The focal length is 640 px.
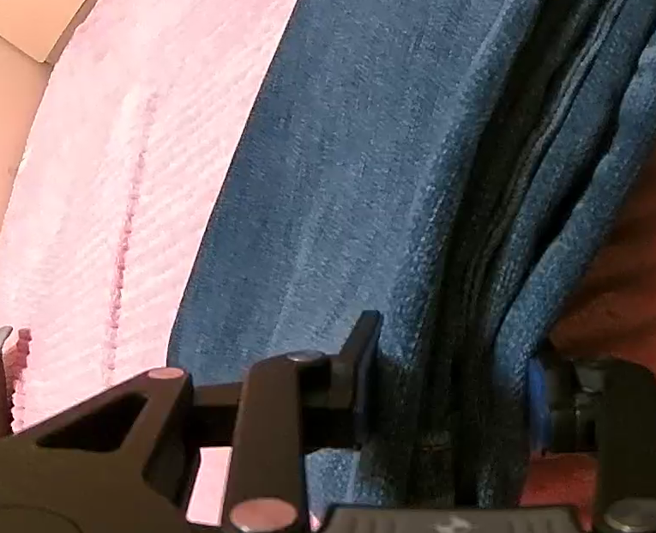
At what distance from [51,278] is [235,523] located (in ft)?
2.606

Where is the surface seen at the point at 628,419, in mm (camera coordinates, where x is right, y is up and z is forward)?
(42, -23, 84)

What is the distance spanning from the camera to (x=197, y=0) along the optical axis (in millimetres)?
646

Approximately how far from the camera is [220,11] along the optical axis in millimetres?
568

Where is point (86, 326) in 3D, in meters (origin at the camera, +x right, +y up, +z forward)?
(-0.242, -0.064, 0.601)

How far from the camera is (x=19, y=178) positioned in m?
1.339

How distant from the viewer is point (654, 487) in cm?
6.6

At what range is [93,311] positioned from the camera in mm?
596

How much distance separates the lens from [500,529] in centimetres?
6.4

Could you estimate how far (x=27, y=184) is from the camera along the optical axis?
1.210m

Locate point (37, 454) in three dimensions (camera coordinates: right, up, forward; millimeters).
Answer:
(-40, -26, 78)

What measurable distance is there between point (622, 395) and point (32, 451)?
0.087 meters

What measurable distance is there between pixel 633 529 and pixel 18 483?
2.86 inches

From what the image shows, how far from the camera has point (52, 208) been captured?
0.907 m

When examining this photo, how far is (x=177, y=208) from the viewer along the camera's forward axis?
1.603 feet
